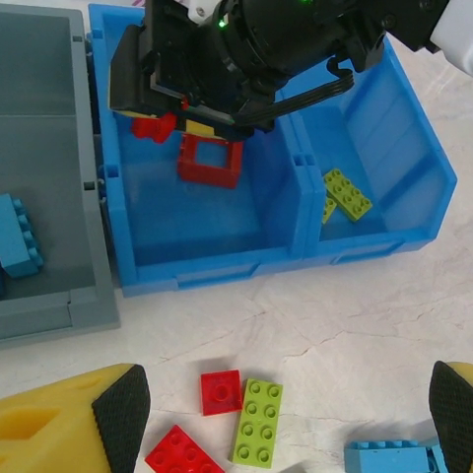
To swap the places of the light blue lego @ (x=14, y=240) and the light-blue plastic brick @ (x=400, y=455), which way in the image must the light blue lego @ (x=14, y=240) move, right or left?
right
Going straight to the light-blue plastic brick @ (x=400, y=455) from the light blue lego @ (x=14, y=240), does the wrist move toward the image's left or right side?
right
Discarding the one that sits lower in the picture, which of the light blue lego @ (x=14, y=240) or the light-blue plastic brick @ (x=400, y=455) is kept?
the light blue lego
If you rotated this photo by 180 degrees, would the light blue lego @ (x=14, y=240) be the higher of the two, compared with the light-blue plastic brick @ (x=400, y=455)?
no
